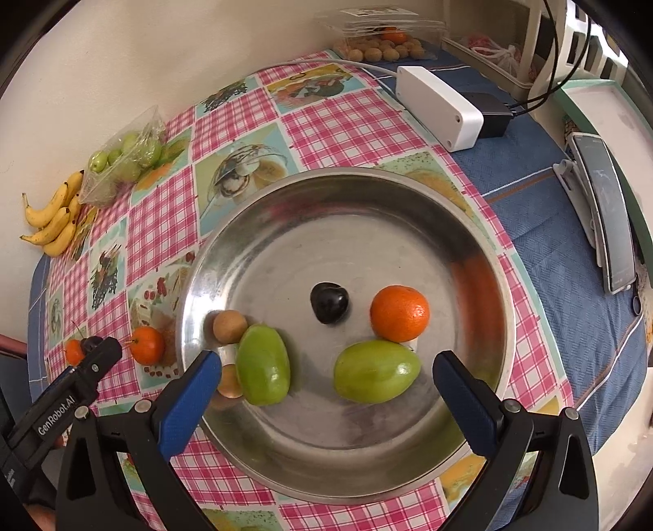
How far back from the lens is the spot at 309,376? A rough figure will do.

0.17 metres

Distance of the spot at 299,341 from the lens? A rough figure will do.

0.18 metres

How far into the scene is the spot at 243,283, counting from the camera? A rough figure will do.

0.20 metres

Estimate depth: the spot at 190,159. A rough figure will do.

0.26 metres

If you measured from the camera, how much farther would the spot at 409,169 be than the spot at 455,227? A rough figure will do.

0.05 metres

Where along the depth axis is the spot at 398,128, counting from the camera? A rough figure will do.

0.22 metres

